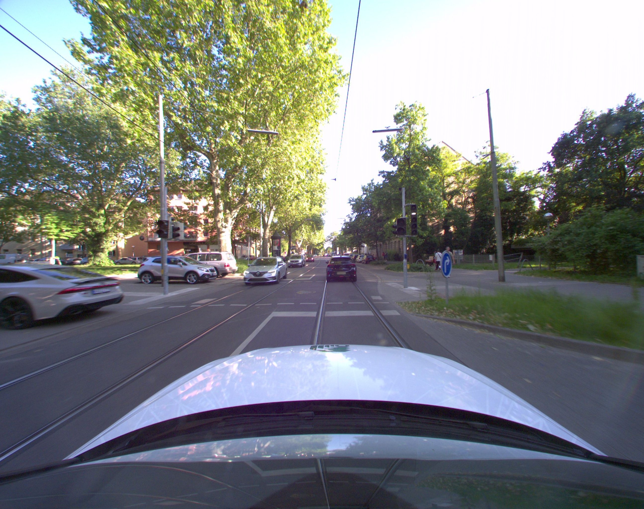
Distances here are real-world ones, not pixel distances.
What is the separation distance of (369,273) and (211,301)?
12.8 metres

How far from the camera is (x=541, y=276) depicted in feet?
42.9

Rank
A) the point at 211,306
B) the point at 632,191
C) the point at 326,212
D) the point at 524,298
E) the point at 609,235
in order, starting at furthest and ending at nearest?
the point at 326,212, the point at 632,191, the point at 609,235, the point at 211,306, the point at 524,298

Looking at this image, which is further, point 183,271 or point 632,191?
point 632,191

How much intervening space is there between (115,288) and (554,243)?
19.3 metres

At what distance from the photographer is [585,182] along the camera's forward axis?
22059 mm

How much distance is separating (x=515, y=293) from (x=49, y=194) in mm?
53476

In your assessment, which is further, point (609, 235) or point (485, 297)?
point (609, 235)

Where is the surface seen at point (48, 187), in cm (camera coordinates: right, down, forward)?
(-3797, -887, 3290)

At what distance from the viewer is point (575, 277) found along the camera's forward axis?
37.5 ft

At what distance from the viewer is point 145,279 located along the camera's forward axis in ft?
44.9

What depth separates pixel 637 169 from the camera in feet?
70.8

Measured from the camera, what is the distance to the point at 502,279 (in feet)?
39.3

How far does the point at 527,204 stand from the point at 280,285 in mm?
35952

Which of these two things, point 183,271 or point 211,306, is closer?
point 211,306

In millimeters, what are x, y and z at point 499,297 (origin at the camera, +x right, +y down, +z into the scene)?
(3926, 1001, 5458)

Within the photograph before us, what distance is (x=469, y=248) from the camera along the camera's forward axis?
34.2 metres

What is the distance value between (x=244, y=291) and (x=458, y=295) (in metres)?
7.88

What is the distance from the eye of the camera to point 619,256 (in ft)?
35.5

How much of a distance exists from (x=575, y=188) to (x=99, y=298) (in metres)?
35.8

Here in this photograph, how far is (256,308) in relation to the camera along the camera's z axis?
22.5 feet

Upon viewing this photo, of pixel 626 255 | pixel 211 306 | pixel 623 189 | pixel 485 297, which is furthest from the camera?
pixel 623 189

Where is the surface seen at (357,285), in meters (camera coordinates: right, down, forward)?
(1.44, 1.52, 11.26)
